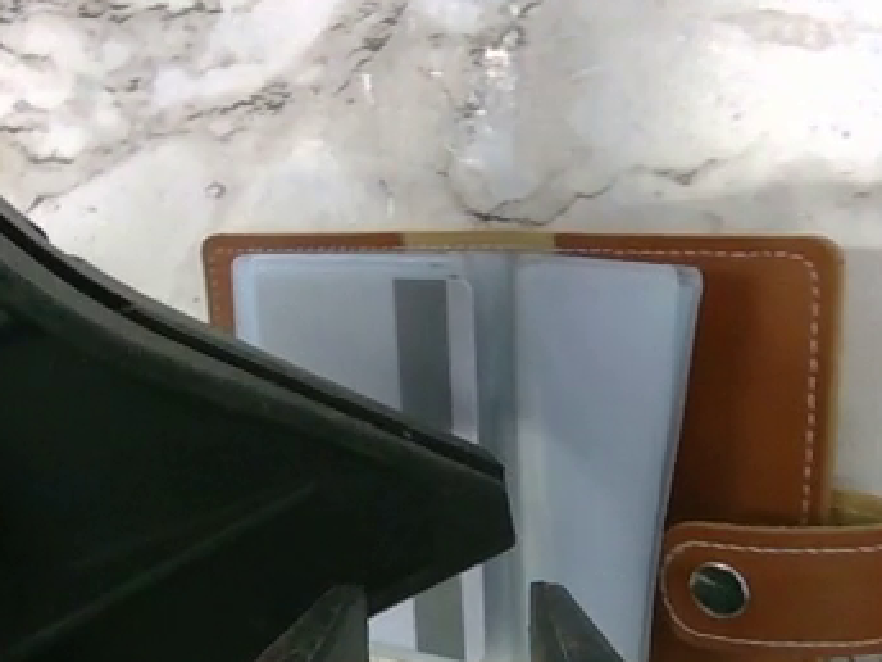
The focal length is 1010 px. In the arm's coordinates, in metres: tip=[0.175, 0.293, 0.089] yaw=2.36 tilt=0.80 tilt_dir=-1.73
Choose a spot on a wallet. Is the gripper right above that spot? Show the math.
Wallet: at (778, 573)
Spot straight below the gripper: (573, 530)
Error right in the image ≈ 0.041 m
Error up in the image ≈ 0.003 m
Image right, in the arm's axes = (cos(yaw), sin(yaw)) = (cos(2.36), sin(2.36)) = (-0.710, 0.704)
Image up, in the arm's axes = (-sin(yaw), cos(yaw)) = (-0.704, -0.710)
Move = error right × image right + error up × image up = 0.041 × (-0.710, 0.704) + 0.003 × (-0.704, -0.710) = (-0.031, 0.027) m
Target = tip + move = (0.175, 0.293) + (-0.031, 0.027) = (0.144, 0.320) m
Length of the move = √((-0.031)² + 0.027²) = 0.041 m
Lined up (within 0.02 m)? 0.041 ≥ 0.02, so no
